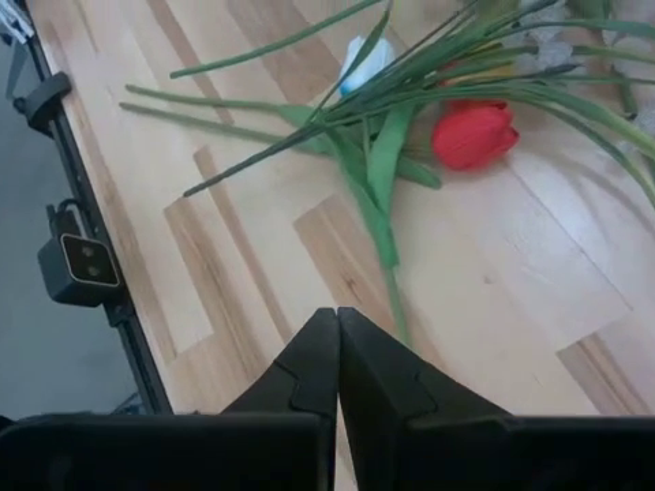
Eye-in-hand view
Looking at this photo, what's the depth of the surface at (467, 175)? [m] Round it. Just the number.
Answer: 0.28
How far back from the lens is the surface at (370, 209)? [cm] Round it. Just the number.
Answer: 27
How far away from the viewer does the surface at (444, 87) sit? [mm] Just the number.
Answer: 260
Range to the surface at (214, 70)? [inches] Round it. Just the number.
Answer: 14
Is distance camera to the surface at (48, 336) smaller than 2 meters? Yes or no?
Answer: yes
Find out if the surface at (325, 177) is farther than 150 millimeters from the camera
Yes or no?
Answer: yes
